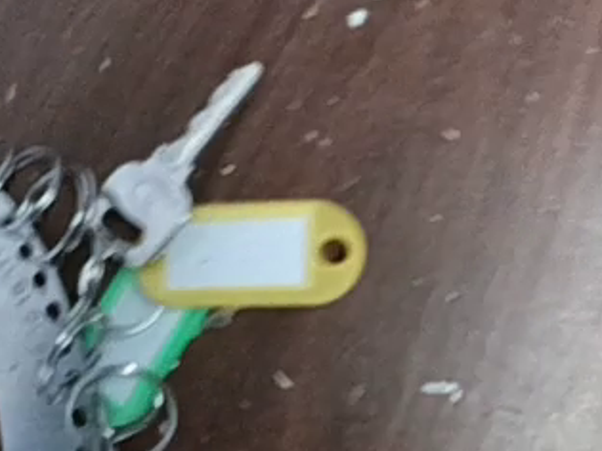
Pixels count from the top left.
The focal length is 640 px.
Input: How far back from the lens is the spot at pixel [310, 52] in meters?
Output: 0.15 m
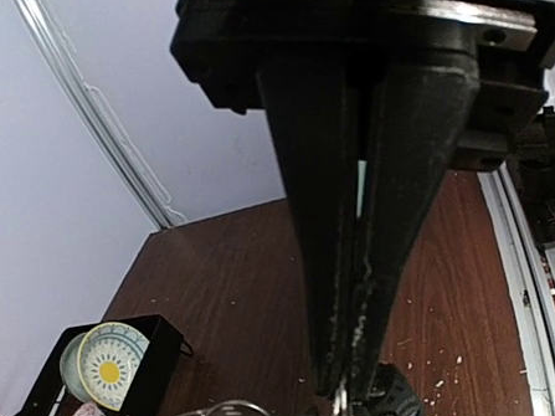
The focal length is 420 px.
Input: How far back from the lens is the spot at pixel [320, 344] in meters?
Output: 0.09 m
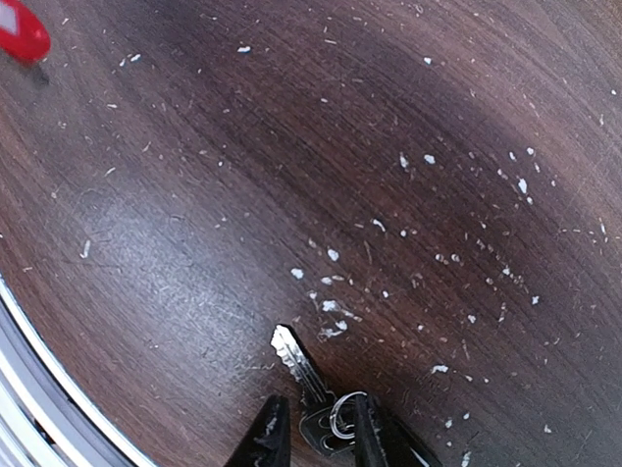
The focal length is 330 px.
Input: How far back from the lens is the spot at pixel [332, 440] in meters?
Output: 0.10 m
